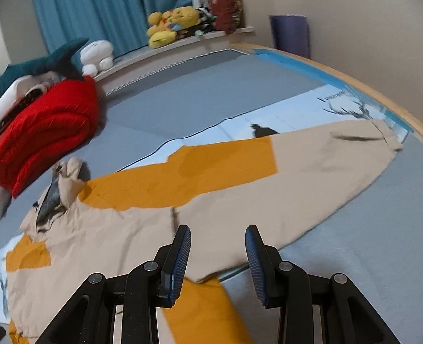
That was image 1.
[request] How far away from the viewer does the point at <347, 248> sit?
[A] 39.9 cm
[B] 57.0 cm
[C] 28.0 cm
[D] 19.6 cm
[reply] D
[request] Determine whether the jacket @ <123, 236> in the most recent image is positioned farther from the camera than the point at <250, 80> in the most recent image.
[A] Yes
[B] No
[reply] B
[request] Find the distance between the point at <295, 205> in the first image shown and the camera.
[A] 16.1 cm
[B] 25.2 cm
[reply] B
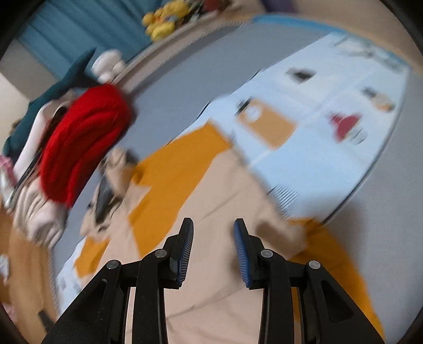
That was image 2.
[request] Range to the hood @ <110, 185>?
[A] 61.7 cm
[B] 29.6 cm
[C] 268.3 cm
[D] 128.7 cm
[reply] B
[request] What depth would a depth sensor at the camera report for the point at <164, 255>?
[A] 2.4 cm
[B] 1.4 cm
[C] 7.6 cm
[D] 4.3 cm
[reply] C
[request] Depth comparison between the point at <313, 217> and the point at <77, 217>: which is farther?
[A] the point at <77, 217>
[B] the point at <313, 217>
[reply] A
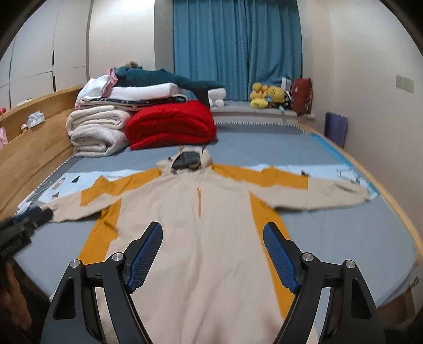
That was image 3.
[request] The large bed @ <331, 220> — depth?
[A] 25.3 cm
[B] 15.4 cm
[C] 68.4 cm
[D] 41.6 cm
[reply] D
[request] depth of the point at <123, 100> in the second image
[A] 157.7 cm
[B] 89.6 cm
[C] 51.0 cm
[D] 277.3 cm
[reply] C
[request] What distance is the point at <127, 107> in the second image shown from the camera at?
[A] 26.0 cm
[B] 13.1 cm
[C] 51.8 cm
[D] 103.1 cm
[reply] C
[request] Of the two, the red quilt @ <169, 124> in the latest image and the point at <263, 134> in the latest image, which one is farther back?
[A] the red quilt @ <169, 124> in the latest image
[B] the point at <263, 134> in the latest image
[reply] B
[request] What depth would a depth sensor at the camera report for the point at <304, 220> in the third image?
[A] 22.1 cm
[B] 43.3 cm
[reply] B
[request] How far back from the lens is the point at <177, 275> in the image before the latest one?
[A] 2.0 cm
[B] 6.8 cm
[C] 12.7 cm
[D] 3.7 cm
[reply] B
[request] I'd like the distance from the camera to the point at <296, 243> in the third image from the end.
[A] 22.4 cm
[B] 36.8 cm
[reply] A
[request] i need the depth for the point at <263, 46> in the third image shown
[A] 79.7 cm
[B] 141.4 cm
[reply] B
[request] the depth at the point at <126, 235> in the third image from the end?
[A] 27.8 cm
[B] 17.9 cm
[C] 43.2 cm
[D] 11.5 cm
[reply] A
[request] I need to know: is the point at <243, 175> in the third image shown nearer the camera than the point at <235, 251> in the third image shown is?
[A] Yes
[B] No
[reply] B
